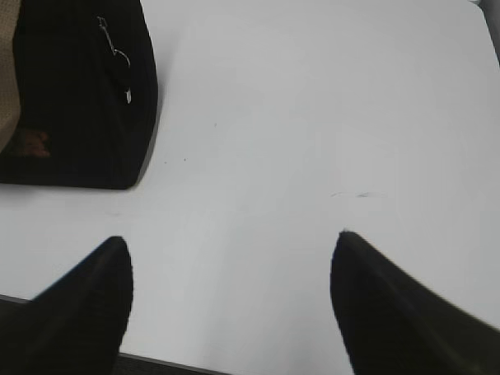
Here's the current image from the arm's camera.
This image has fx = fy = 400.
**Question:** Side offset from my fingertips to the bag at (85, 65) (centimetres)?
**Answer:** left 10.1

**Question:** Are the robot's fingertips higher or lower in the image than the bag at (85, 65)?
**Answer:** Lower.

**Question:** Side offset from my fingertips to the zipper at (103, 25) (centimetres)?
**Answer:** left 9.2

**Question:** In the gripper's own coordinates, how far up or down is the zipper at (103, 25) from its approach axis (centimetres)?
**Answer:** up 5.5

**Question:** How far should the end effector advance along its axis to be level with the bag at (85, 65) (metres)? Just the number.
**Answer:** 0.199

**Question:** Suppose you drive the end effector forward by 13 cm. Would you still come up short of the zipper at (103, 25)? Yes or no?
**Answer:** Yes.

